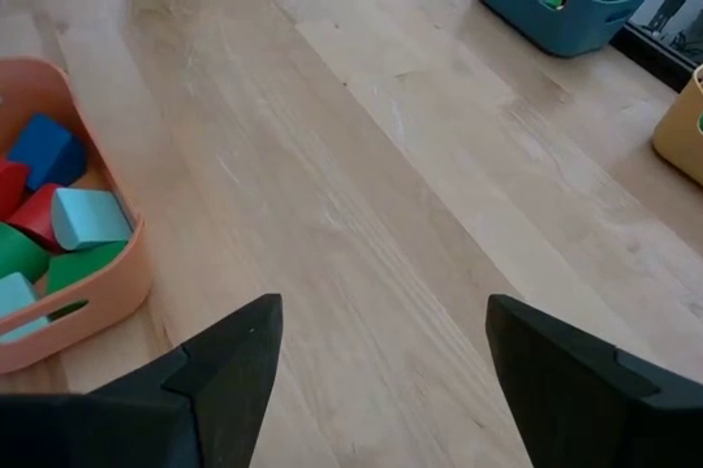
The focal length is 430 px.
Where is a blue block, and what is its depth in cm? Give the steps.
Position in the image: (48, 148)
Opposite edges: (21, 131), (71, 182)
Size in the image = sqrt((71 - 21)^2 + (182 - 131)^2) = 71 px
Physical size: about 3.9 cm
Depth = focal length * physical size / size in the image = 430 * 3.9 / 71 = 23.6 cm
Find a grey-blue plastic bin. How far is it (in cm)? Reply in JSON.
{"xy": [569, 31], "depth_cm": 38.1}
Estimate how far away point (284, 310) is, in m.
0.228
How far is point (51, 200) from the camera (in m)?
0.222
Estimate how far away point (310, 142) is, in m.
0.302
